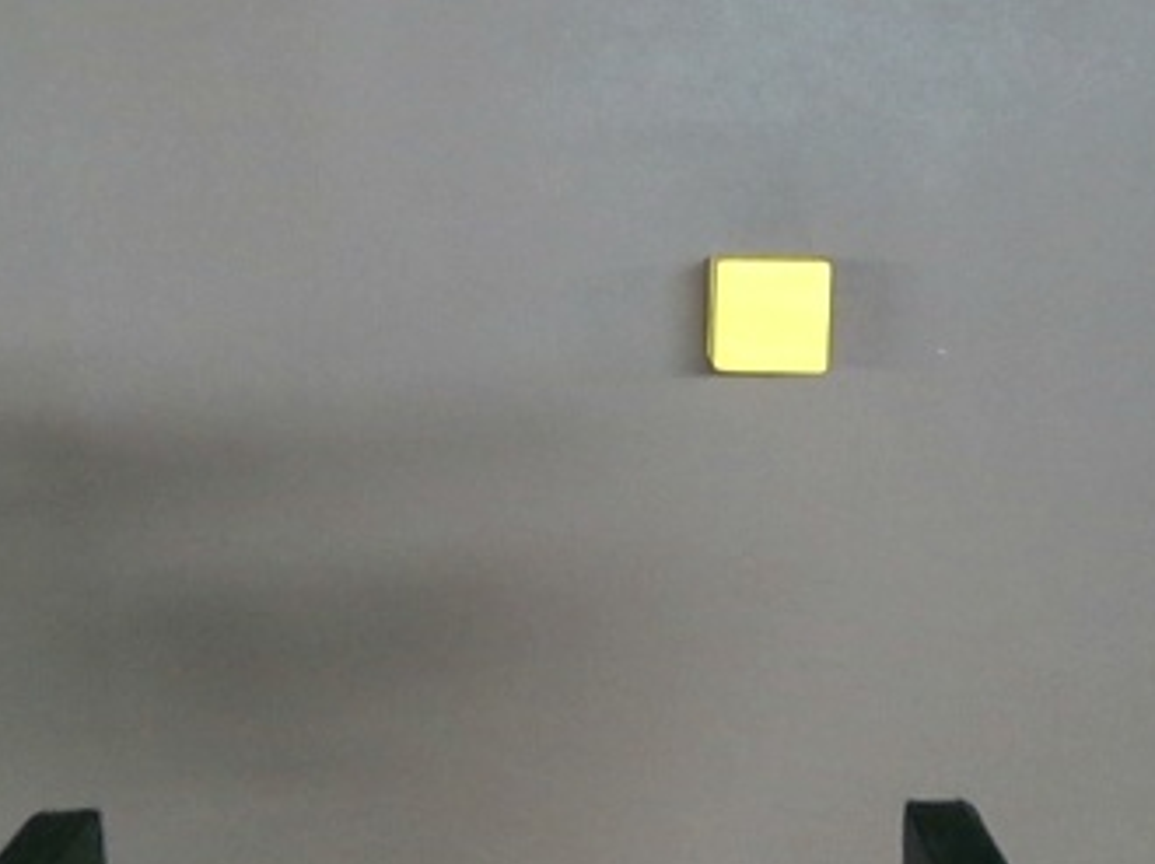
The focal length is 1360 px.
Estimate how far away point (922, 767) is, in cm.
66.6
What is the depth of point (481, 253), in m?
0.64
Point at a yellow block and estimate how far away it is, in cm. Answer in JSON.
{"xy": [771, 299], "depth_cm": 61.3}
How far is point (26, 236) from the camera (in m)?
0.65
